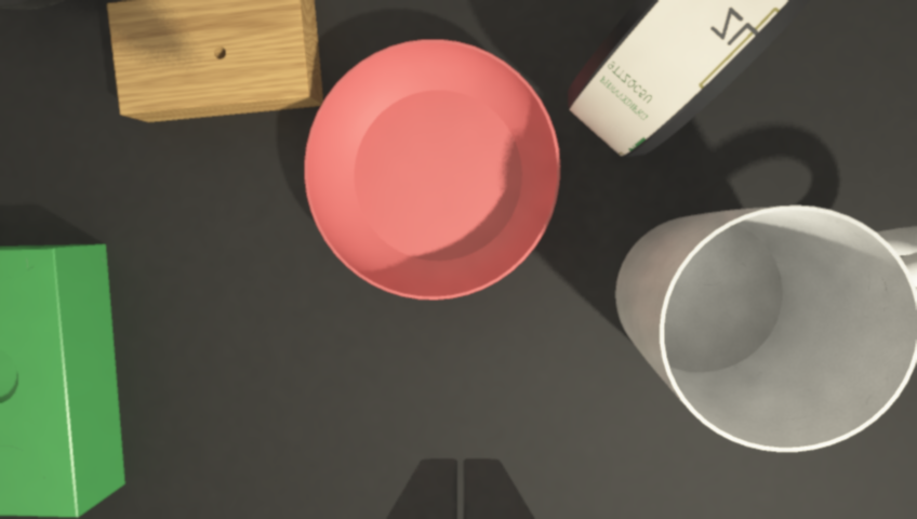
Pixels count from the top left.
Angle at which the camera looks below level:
83 deg
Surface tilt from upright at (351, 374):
90 deg
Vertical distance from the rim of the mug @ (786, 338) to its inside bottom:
6.7 centimeters
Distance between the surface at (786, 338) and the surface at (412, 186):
16.7 centimeters
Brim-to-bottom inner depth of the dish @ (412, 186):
2.3 centimeters
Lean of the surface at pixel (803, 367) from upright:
2 deg
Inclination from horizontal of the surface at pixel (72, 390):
90 deg
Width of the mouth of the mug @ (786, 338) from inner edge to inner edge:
7.1 centimeters
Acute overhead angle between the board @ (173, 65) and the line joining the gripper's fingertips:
4 deg
